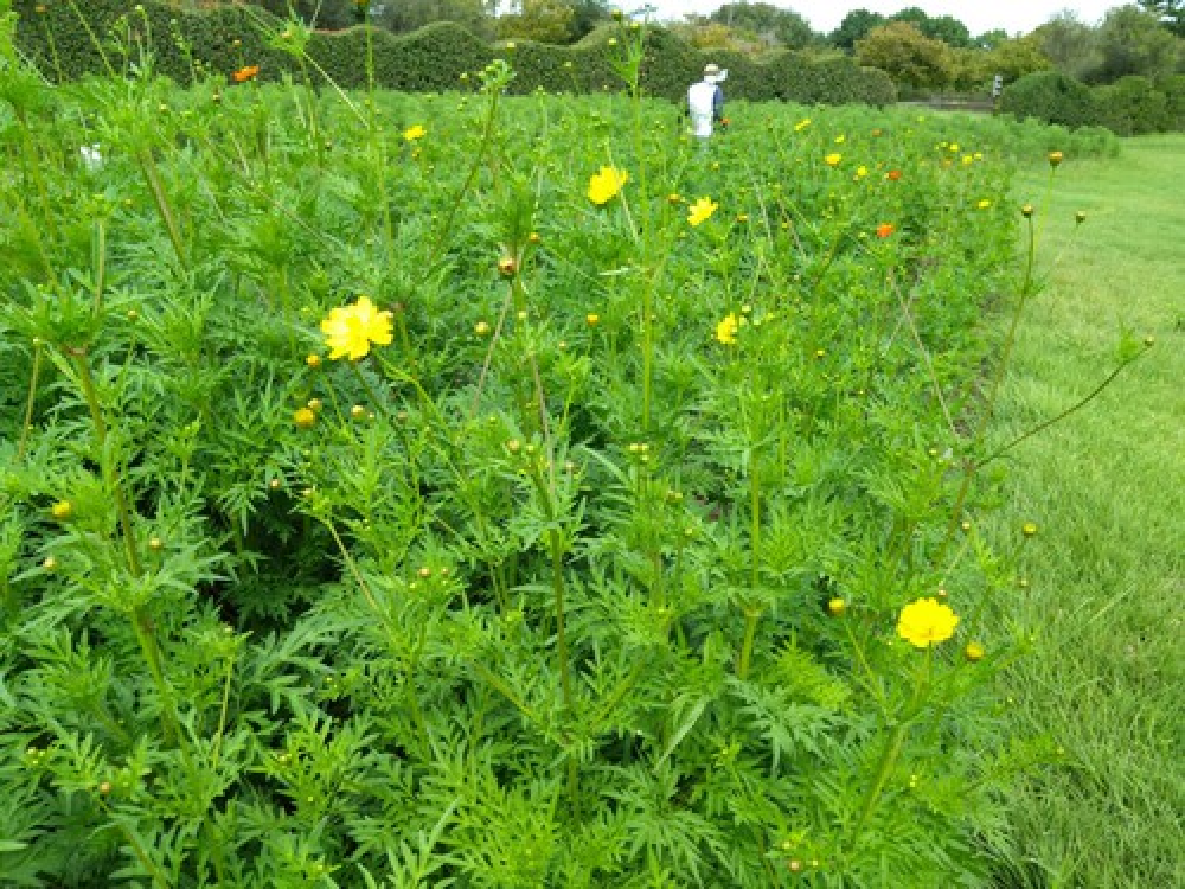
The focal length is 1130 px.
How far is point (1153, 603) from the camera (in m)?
1.410
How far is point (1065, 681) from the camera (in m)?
1.304
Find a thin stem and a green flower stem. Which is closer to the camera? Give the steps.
Thin stem: pixel (1060, 416), depth ≈ 109.6 cm
Green flower stem: pixel (133, 553), depth ≈ 96.6 cm
Comparison: 96.6 < 109.6
Closer: green flower stem
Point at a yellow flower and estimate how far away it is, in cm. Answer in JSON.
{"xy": [356, 330], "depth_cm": 102.2}
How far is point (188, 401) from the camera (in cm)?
113.5
